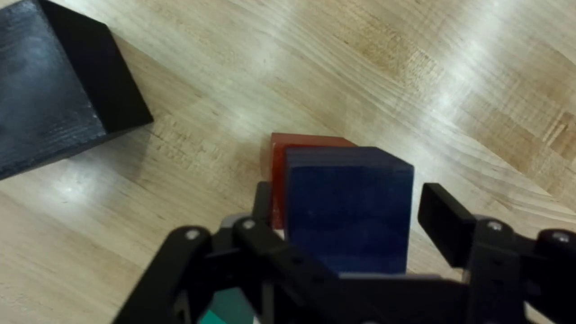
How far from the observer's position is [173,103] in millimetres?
228

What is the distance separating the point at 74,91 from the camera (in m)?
0.156

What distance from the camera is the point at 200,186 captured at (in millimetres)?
240

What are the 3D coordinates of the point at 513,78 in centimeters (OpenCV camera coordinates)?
(15.8, -6.0, 23.3)

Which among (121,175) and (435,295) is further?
(121,175)

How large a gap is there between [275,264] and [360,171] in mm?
62

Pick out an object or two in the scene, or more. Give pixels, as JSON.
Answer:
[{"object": "red cube", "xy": [278, 180]}]

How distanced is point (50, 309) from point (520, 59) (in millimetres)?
389

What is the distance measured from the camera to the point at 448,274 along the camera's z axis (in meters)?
0.264

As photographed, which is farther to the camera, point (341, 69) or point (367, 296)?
point (341, 69)

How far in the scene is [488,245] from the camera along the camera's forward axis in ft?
0.333

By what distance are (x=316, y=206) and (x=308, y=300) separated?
0.062m

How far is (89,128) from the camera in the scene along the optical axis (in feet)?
0.527

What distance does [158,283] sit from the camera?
0.088m

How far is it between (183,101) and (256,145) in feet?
0.191

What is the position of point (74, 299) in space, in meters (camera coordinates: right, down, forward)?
(-0.164, 0.104, 0.252)

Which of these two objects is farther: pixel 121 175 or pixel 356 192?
pixel 121 175

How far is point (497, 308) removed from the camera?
0.240ft
